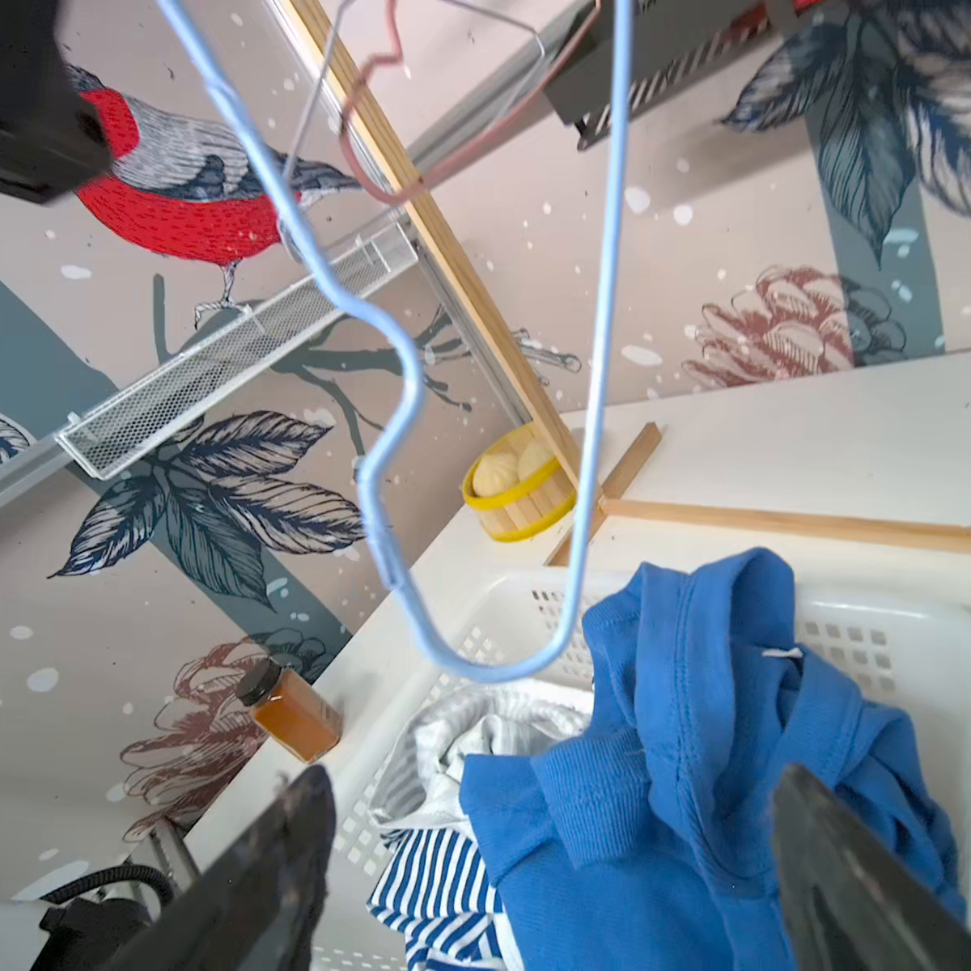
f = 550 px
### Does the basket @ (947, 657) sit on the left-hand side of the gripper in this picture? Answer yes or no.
No

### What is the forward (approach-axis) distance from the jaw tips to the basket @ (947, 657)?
~125mm

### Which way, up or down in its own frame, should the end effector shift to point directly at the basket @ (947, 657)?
Down

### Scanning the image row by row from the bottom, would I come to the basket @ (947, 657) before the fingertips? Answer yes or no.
No

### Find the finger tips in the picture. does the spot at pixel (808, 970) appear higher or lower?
Lower

